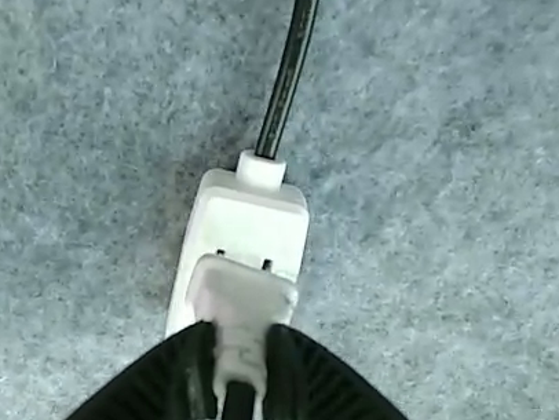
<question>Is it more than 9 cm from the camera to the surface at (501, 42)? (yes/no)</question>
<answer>Yes</answer>
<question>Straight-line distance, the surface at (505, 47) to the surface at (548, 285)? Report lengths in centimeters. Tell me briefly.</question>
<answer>Straight line: 9.0 cm.</answer>
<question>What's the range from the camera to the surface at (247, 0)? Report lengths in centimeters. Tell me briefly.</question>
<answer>15.8 cm or so.</answer>
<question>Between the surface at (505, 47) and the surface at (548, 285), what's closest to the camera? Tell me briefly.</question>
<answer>Looks like the surface at (505, 47).</answer>
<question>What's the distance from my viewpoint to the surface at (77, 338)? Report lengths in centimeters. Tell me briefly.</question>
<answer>Depth: 18.8 cm.</answer>
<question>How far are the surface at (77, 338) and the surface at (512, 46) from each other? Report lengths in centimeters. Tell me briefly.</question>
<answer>Roughly 15.4 cm in a straight line.</answer>
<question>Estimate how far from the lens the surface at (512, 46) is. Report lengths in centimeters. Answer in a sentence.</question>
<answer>It's roughly 18.0 cm from the lens.</answer>
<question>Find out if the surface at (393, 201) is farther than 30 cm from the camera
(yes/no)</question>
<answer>No</answer>
